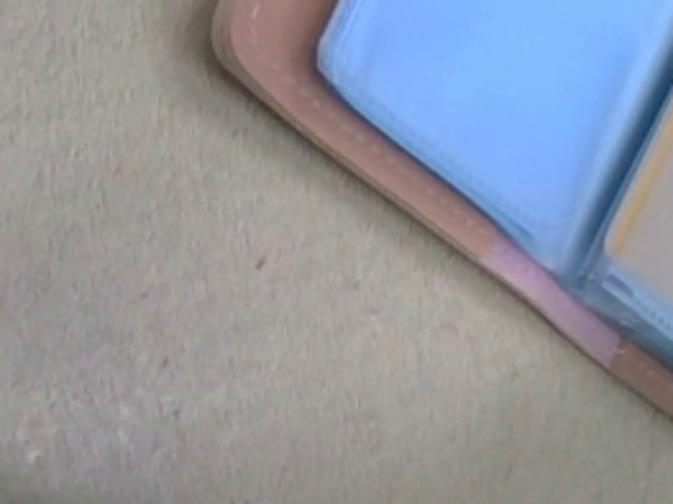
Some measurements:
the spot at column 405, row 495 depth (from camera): 7.0 inches
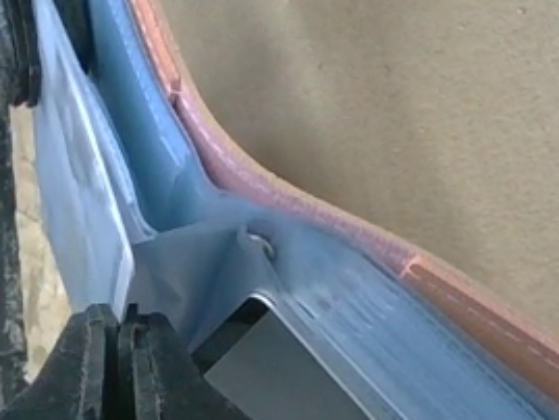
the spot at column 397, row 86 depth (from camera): 8.6 inches
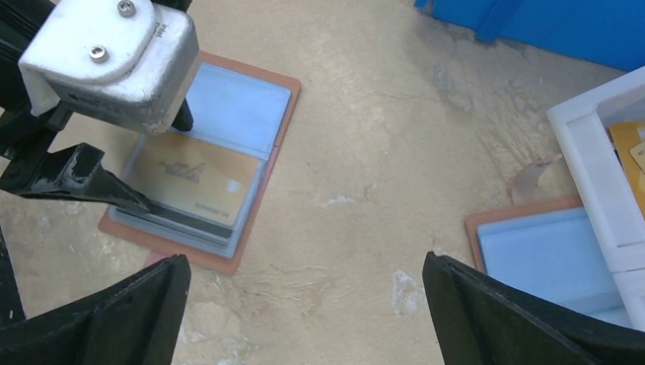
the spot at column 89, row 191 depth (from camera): 8.2 inches
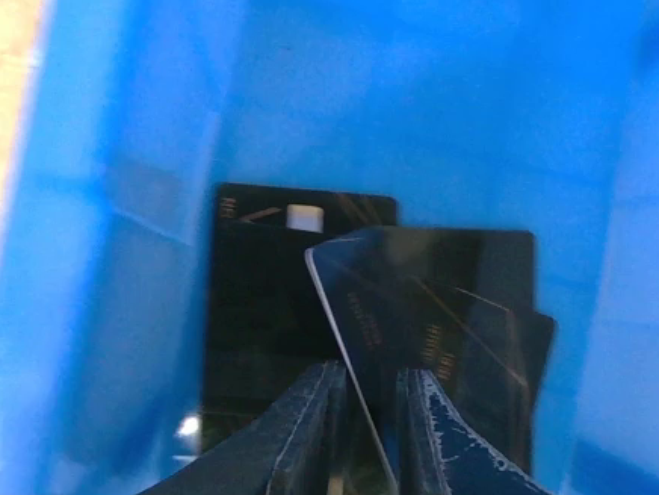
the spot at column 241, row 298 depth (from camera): 7.3 inches
